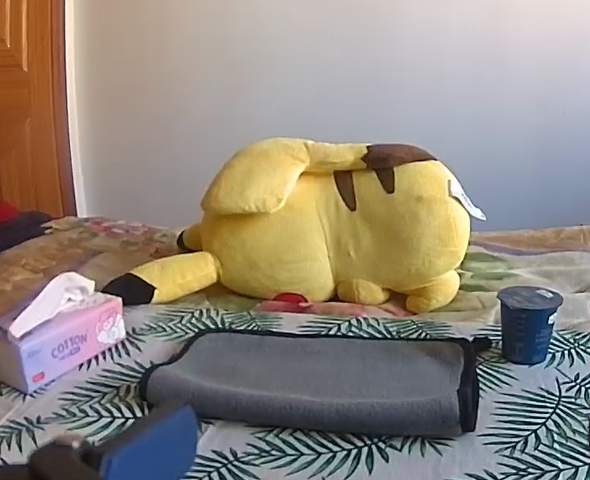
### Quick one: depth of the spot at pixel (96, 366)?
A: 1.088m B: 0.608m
B

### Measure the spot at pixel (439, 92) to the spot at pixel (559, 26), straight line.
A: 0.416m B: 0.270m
A

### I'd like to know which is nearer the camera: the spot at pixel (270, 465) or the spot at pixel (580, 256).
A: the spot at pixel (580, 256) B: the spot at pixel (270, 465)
B

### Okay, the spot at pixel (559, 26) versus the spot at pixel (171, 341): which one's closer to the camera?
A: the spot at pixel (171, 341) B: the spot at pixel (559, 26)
A

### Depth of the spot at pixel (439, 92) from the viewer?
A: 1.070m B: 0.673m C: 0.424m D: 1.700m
D

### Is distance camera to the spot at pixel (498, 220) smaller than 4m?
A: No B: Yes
B

